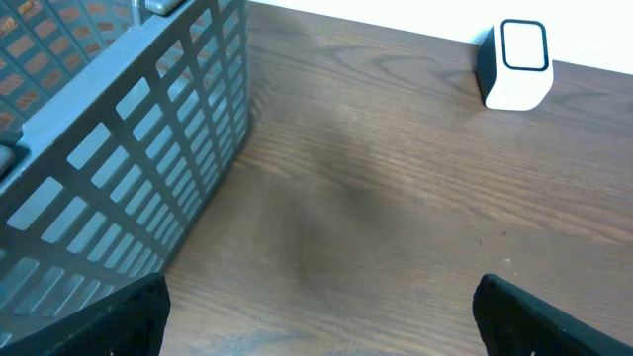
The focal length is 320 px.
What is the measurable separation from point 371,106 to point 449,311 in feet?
1.00

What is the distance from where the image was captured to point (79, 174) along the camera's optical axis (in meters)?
0.17

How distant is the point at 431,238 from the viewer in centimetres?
40.5

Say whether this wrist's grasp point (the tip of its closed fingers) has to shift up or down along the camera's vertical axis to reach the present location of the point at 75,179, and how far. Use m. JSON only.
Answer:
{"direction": "up", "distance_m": 0.033}

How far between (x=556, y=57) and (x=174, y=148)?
66.9cm

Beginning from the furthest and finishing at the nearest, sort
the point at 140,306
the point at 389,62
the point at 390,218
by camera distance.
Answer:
the point at 389,62
the point at 390,218
the point at 140,306

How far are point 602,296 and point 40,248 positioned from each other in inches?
21.49

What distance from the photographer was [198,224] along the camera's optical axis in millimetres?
393

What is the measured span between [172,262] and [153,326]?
30.9 centimetres

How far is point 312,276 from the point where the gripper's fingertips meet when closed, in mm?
290

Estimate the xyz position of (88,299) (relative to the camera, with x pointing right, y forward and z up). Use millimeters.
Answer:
(-161, 221, -84)

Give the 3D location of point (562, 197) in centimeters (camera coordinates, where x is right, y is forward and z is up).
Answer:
(34.2, 44.7, -2.7)

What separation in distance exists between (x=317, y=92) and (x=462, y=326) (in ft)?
1.22

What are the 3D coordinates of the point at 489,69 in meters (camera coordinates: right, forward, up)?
(0.265, 0.497, 0.169)

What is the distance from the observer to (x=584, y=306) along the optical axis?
1.243 ft

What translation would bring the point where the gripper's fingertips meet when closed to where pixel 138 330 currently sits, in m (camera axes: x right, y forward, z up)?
(-0.047, -0.010, -0.007)

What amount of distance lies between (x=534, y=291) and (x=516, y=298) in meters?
0.39

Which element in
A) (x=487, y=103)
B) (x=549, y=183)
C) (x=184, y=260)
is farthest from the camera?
(x=487, y=103)

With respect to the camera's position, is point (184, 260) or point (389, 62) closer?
point (184, 260)

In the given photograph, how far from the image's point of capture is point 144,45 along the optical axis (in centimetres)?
16.9

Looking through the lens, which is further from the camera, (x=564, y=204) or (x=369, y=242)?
(x=564, y=204)

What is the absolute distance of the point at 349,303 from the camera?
364 millimetres

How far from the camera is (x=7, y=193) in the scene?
129mm

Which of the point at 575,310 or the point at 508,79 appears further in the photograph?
the point at 508,79

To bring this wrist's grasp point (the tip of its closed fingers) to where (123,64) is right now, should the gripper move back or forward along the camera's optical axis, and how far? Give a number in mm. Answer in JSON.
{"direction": "forward", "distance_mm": 67}

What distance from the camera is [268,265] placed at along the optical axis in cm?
37.7

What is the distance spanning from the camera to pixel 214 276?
0.37 m
